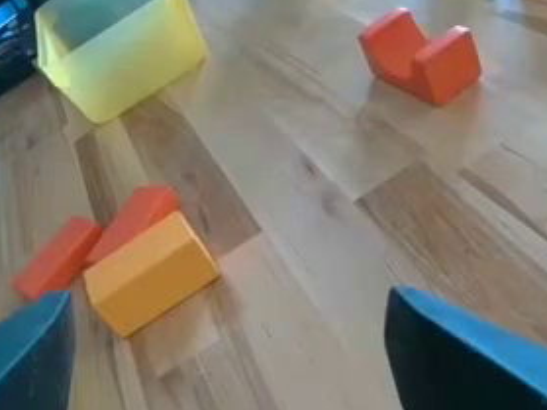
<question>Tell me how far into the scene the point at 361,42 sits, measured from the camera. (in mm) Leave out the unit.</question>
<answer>377</answer>
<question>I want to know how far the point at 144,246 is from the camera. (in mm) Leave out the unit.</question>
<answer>316</answer>
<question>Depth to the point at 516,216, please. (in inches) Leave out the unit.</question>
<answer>11.0</answer>
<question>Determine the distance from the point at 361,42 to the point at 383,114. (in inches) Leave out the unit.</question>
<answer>1.8</answer>
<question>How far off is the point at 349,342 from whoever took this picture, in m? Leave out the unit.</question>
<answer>0.266</answer>
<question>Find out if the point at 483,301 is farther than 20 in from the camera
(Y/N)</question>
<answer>N</answer>
